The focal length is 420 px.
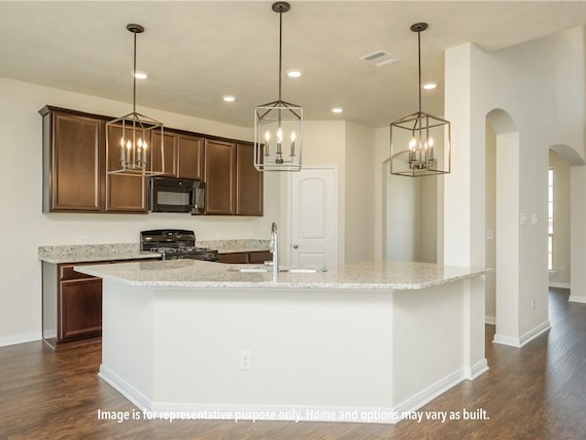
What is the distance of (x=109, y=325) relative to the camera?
3.29 metres

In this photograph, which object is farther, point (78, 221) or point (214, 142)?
point (214, 142)

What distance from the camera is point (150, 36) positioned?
3364 millimetres

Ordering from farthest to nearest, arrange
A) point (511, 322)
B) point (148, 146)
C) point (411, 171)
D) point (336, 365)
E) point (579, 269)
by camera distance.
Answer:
point (579, 269) → point (148, 146) → point (511, 322) → point (411, 171) → point (336, 365)

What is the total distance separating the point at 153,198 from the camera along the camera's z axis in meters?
5.17

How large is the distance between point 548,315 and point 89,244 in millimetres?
5625

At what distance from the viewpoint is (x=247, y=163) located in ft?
20.2

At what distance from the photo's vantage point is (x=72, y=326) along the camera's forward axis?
13.8 ft

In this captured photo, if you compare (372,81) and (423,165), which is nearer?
(423,165)

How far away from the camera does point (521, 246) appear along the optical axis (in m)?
4.19

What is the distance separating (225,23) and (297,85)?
150 cm

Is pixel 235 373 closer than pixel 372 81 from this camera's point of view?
Yes

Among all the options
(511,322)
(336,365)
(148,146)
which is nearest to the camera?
(336,365)

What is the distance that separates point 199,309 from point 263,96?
3.04 m

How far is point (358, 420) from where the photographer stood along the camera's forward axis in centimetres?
258

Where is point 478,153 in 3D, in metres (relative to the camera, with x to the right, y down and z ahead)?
(1.56, -0.56, 3.51)

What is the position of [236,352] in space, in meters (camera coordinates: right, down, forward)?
(-0.36, 0.84, 2.67)

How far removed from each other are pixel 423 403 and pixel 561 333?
2753 millimetres

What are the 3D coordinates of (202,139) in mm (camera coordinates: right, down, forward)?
(-1198, -1063, 5597)

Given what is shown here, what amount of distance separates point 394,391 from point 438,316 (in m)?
0.68

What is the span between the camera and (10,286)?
14.2 feet

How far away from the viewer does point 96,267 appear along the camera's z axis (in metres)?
3.22

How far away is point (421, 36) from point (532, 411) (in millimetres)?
2810
